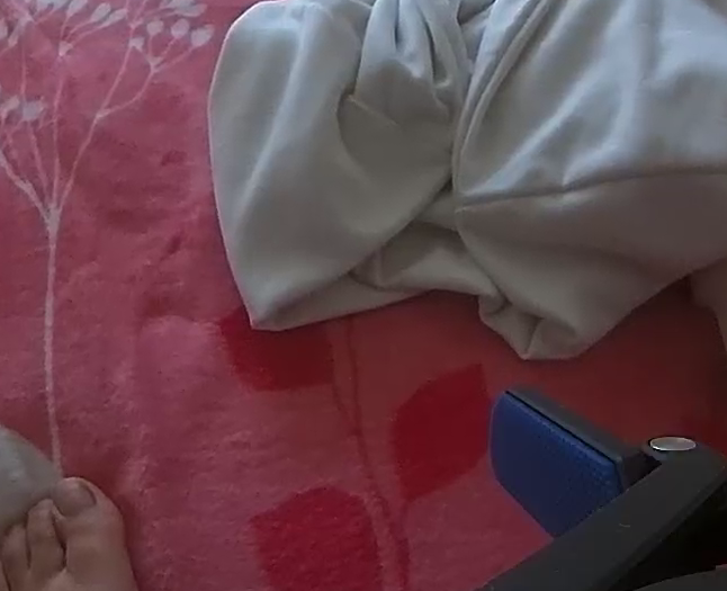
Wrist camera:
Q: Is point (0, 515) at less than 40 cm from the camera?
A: Yes.
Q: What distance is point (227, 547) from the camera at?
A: Approximately 31.3 cm.
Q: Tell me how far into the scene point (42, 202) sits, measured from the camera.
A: It's 38.0 cm away.
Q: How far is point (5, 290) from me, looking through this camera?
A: Somewhere near 35.6 cm.
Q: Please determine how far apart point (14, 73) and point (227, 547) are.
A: About 28.1 cm, straight-line.
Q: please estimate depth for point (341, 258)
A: It's roughly 35.1 cm from the lens.
